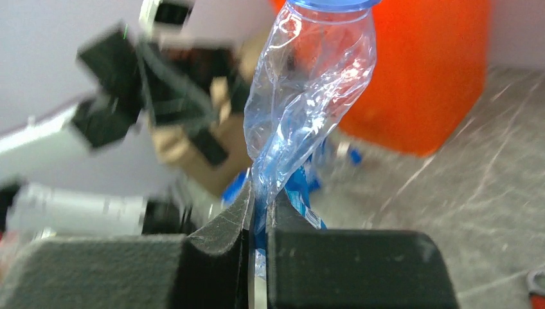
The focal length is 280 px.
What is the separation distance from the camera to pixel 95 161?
728 mm

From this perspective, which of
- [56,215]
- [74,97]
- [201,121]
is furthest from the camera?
[74,97]

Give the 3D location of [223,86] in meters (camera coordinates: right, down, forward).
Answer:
(-0.075, -0.094, 0.392)

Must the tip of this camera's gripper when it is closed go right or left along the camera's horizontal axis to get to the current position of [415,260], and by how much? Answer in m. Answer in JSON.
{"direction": "right", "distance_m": 0.021}

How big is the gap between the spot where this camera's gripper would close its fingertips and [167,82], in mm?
201

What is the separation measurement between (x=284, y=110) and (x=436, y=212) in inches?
16.03

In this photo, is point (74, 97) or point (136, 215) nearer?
point (136, 215)

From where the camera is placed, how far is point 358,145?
60.7 cm

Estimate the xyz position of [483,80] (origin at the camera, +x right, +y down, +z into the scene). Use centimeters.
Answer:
(39.9, -14.0, 53.3)

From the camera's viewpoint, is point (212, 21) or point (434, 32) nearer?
point (434, 32)

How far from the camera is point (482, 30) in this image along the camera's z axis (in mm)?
460

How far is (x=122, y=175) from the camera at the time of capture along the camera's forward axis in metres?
0.78

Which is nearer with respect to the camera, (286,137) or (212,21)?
(286,137)

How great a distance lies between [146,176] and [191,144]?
0.33 meters

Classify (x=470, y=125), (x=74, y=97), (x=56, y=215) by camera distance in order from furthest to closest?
(x=74, y=97) → (x=470, y=125) → (x=56, y=215)

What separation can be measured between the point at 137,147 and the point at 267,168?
75.1 centimetres

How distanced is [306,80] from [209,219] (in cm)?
60.2

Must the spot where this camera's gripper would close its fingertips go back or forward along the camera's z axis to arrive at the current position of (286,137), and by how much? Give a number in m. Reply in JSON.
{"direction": "back", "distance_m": 0.025}

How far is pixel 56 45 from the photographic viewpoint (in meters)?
0.62

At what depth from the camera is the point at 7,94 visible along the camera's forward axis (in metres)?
0.62

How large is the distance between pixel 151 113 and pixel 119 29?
135 millimetres

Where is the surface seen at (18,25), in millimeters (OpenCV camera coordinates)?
(-550, -271, 587)

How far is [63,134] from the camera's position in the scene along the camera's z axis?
37.3 centimetres

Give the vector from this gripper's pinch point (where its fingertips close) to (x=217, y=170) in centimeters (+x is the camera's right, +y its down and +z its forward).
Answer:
(-13.2, 2.0, 49.0)

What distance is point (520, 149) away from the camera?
17.21 inches

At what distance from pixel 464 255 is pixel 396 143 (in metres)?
0.22

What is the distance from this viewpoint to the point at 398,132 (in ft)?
1.64
